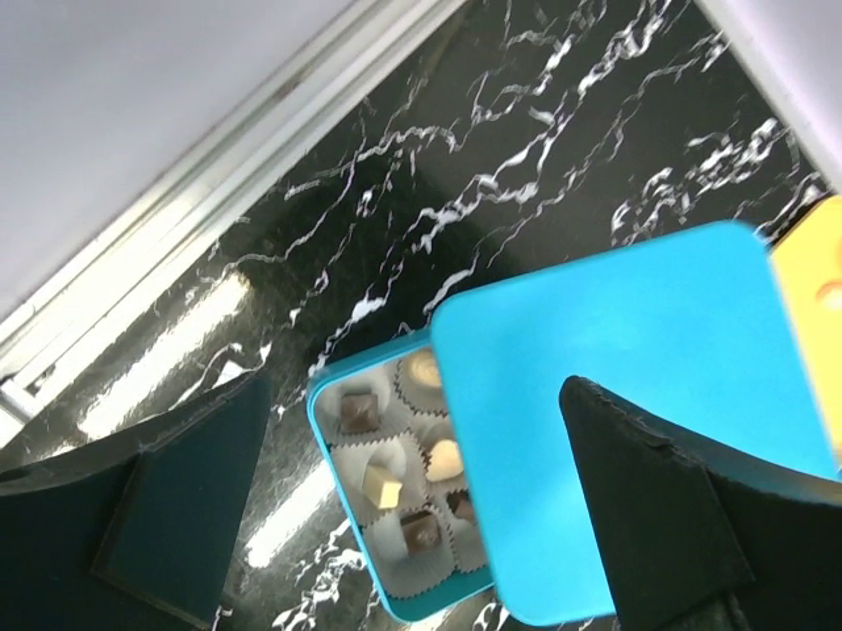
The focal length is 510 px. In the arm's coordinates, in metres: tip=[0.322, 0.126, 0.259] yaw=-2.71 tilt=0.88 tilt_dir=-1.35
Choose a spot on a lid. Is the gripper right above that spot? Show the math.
Lid: pixel (674, 321)
Where the gripper would land: (337, 340)
Error right in the picture ≈ 0.154 m
Error up in the picture ≈ 0.018 m
Picture right, in the arm's axes = (cos(yaw), sin(yaw)) = (cos(-2.71), sin(-2.71)) = (-0.908, -0.418)
Picture up, in the arm's axes = (-sin(yaw), cos(yaw)) = (0.418, -0.908)
Move = error right × picture right + error up × picture up = 0.154 × (-0.908, -0.418) + 0.018 × (0.418, -0.908) = (-0.132, -0.081) m
Target = tip + move = (0.322, 0.126) + (-0.132, -0.081) = (0.190, 0.045) m
Length of the move = √((-0.132)² + (-0.081)²) = 0.155 m
Lined up (within 0.02 m)? 0.155 ≥ 0.02, so no
